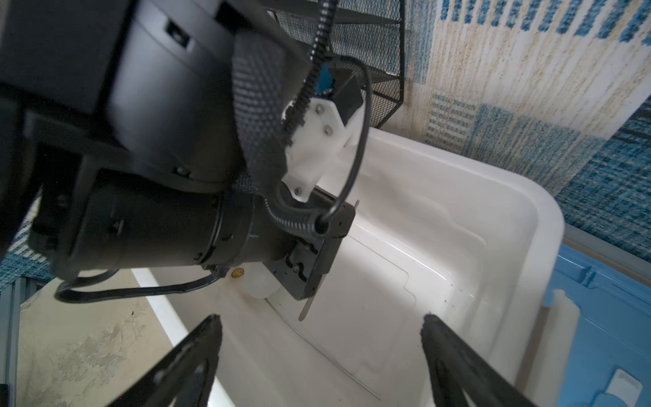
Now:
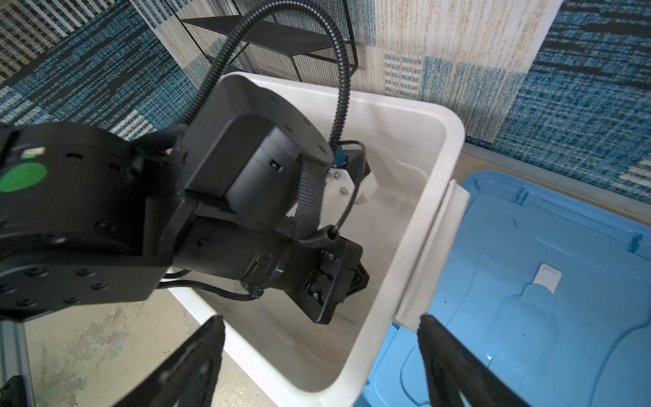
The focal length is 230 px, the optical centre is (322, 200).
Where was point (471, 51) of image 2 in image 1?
[540, 106]
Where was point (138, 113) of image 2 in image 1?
hidden
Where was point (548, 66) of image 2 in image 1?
[639, 136]
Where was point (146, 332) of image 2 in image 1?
[143, 361]
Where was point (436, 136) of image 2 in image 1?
[516, 212]
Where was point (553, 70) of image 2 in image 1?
[644, 142]
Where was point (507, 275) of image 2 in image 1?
[571, 374]
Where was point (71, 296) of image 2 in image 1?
moved
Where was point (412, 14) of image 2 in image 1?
[474, 59]
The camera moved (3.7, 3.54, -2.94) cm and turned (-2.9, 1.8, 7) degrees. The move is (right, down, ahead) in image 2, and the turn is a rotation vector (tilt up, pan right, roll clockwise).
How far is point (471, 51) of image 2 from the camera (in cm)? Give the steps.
Same point in image 1: (540, 106)
Lens distortion: small, but non-square pixels can throw off triangulation
Depth ≈ 30.0 cm
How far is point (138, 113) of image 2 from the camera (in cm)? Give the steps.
Same point in image 1: hidden, so can't triangulate
Depth ≈ 54.2 cm
